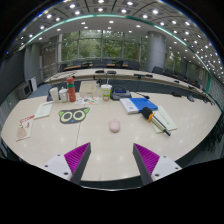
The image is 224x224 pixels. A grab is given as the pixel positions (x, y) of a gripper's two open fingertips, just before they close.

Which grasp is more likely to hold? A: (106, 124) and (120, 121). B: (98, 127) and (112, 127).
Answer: A

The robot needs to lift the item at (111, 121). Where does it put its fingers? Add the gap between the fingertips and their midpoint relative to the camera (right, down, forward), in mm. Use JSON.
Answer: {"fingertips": [[107, 126], [121, 126]], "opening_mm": 81, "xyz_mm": [14, 87, 516]}

